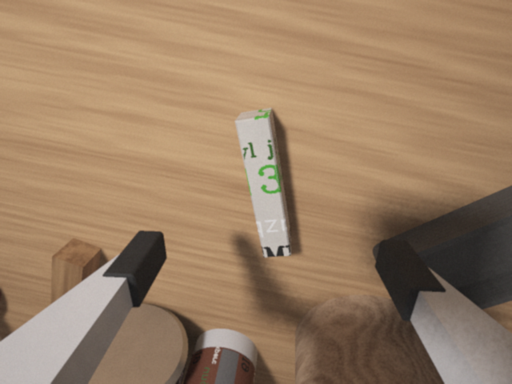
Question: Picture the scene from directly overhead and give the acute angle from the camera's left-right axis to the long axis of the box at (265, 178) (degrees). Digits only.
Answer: 80

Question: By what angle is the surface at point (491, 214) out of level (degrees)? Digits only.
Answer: 90

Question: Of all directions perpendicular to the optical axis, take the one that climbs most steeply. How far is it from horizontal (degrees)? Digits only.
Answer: 28

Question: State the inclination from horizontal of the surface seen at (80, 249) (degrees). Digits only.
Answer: 90

